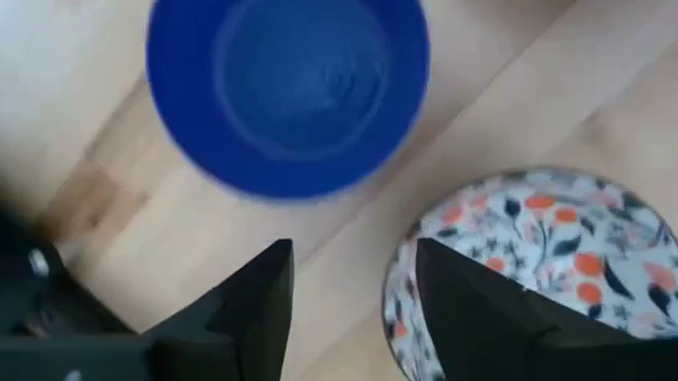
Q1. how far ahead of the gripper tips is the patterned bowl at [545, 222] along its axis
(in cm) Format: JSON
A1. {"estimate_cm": 3.5}

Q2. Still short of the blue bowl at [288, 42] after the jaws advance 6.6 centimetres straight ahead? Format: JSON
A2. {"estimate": true}

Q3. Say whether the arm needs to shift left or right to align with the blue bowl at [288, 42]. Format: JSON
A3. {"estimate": "left"}

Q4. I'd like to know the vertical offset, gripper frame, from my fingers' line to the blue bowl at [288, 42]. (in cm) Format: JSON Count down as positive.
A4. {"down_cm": -5.6}

